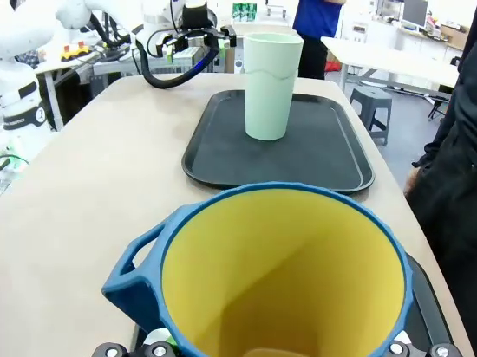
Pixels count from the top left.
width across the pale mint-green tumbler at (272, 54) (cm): 7.1
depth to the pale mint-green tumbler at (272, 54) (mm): 393
